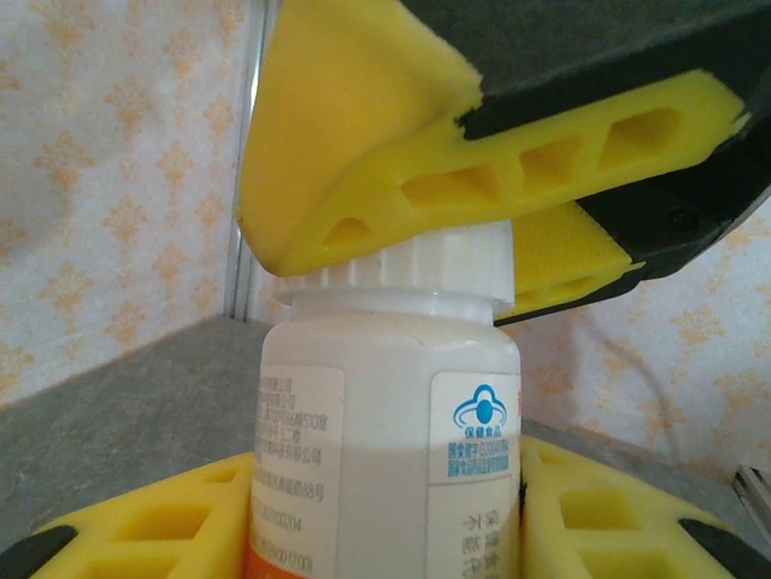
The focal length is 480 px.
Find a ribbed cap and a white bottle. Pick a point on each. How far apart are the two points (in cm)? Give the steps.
Ribbed cap: pixel (466, 259), depth ≈ 7.0 cm
White bottle: pixel (387, 469), depth ≈ 6.3 cm
Difference in the image plane ≈ 3.1 cm
Depth difference = 7.0 − 6.3 = 0.7 cm
Straight-line distance = √(difference in the image plane² + depth difference²) = √(3.1² + 0.7²) = 3.2 cm
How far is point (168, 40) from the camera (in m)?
0.509
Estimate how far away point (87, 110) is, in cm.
44.4
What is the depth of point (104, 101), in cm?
45.8
